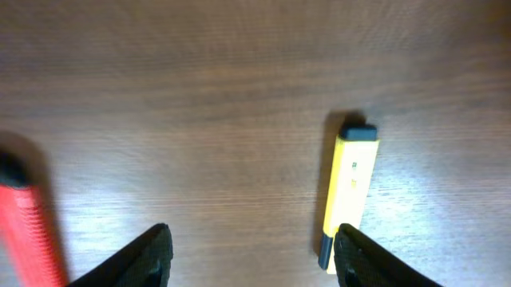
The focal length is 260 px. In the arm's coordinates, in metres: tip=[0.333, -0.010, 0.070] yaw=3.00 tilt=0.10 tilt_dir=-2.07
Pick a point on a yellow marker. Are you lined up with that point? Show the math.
Yellow marker: pixel (357, 142)
Spot straight below the gripper: (250, 151)
Gap right in the picture: about 0.065 m
Gap up in the picture: about 0.011 m
Picture right, in the arm's axes = (cos(yaw), sin(yaw)) = (cos(3.00), sin(3.00)) = (-0.990, 0.141)
Picture up, in the arm's axes = (-sin(yaw), cos(yaw)) = (-0.141, -0.990)
Move = gap right * picture right + gap up * picture up = 0.065 * (-0.990, 0.141) + 0.011 * (-0.141, -0.990) = (-0.066, -0.002) m
Goal = tip + move = (0.333, -0.010) + (-0.066, -0.002) = (0.267, -0.012) m
Length of the move = sqrt((-0.066)^2 + (-0.002)^2) = 0.066 m
Lined up (within 0.02 m)? 0.066 >= 0.02, so no
